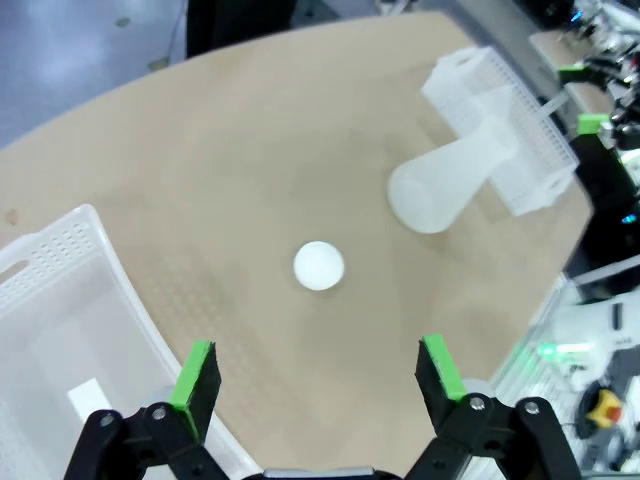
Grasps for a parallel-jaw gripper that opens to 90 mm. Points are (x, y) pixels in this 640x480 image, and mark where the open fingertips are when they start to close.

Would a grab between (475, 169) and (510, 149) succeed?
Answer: Yes

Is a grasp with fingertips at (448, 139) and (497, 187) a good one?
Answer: No

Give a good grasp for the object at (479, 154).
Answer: [[458, 128], [506, 172]]

